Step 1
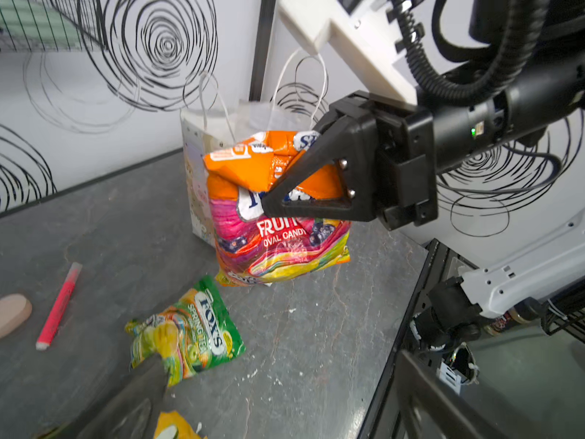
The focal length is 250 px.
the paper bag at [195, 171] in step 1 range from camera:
37.9 cm
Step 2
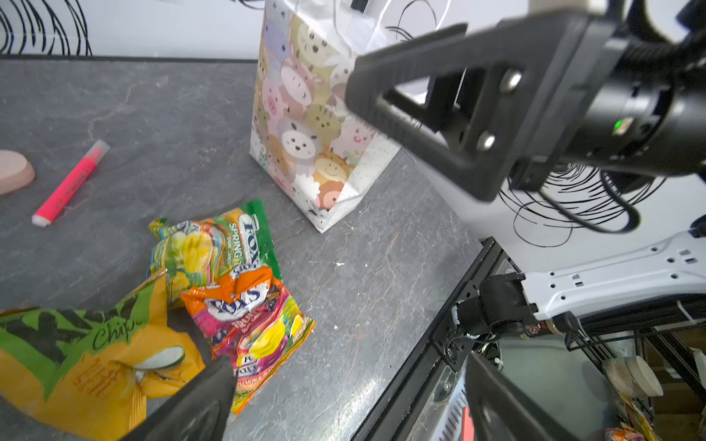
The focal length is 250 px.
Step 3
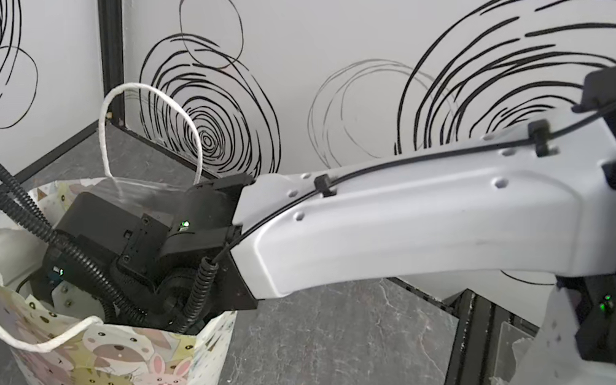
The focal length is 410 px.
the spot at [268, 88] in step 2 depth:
34.0 cm
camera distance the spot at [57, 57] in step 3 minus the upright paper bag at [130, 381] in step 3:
36.4 cm
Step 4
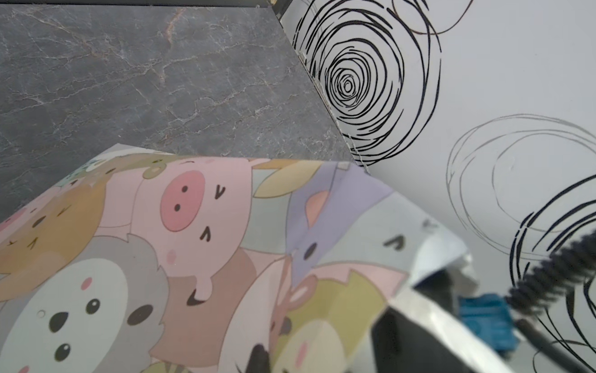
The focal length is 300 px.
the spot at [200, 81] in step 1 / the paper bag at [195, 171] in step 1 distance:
44.4 cm
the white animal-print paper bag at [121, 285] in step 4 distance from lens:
13.8 cm
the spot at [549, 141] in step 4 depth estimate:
42.2 cm
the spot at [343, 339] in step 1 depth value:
46.8 cm
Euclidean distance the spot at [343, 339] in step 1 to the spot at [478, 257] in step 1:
48.5 cm
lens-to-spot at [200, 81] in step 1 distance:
69.0 cm
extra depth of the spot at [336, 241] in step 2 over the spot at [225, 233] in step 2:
15.3 cm
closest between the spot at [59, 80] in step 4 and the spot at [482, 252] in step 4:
the spot at [59, 80] in step 4
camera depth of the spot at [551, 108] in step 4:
41.1 cm
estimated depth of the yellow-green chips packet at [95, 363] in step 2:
20.2 cm
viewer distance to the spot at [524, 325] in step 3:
71.7 cm
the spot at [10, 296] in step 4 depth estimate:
15.6 cm
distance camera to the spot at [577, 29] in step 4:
37.4 cm
